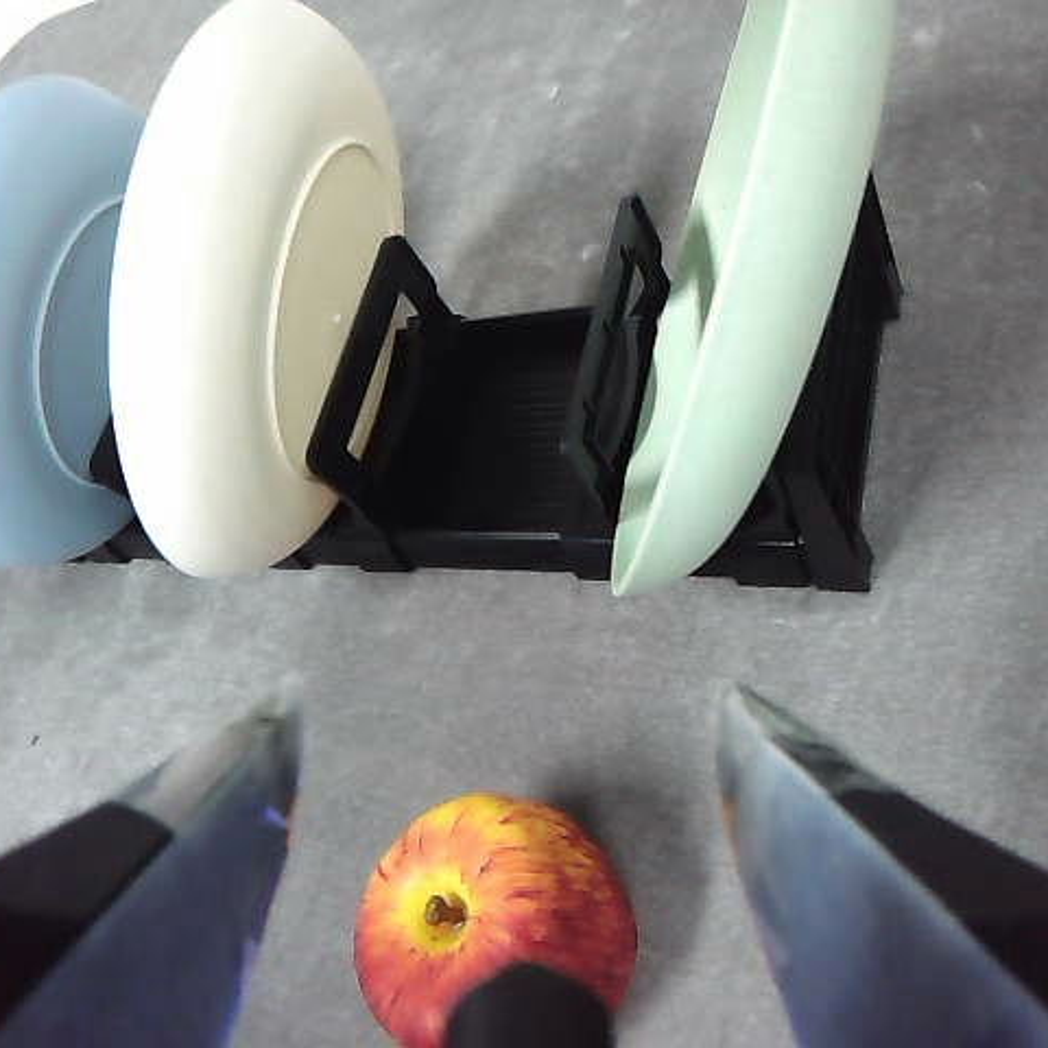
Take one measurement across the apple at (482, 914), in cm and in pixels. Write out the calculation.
Real size ≈ 7.4 cm
Edge pixels: (354, 941), (621, 885)
Size in pixels = sqrt((621 - 354)^2 + (941 - 885)^2) = 273 px
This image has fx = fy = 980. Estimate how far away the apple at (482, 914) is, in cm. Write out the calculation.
Distance from the camera = focal length * real size / size in pixels = 980 * 7.4 / 273 = 26.6 cm
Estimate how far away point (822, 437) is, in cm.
26.0
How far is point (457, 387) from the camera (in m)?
0.428
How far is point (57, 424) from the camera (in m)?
0.372
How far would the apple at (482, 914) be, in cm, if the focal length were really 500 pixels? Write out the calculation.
Distance from the camera = focal length * real size / size in pixels = 500 * 7.4 / 273 = 13.6 cm
